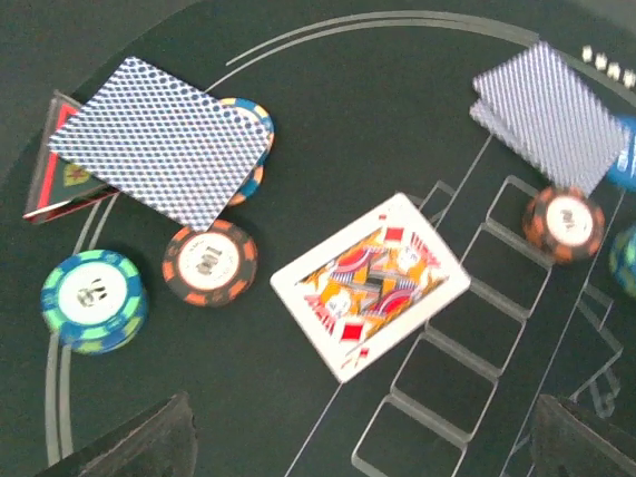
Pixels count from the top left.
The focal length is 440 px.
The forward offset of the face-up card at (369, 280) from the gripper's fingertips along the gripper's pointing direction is 4.9 in.
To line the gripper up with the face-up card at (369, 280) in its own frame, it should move 0.1 in to the right and 1.2 in down.
